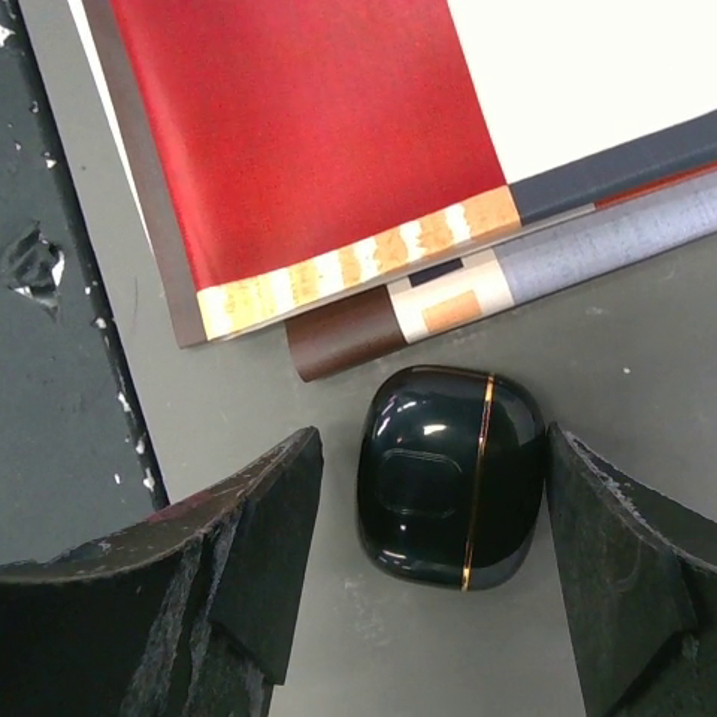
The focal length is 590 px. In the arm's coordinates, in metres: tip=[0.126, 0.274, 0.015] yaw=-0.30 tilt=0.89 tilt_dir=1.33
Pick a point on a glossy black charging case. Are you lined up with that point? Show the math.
Glossy black charging case: at (453, 462)
Going straight down, the gripper lands at: (433, 442)
Error right in the image ≈ 0.006 m
Error up in the image ≈ -0.002 m
Image right, in the arm's axes = (cos(yaw), sin(yaw)) = (cos(-0.30), sin(-0.30)) = (0.955, -0.296)
Image up, in the arm's axes = (-sin(yaw), cos(yaw)) = (0.296, 0.955)
Move = error right × image right + error up × image up = 0.006 × (0.955, -0.296) + (-0.002) × (0.296, 0.955) = (0.005, -0.004) m
Goal = tip + move = (0.126, 0.274) + (0.005, -0.004) = (0.131, 0.270) m
Distance to move = √(0.005² + (-0.004)²) = 0.006 m
Lined up (within 0.02 m)? 0.006 < 0.02, so yes
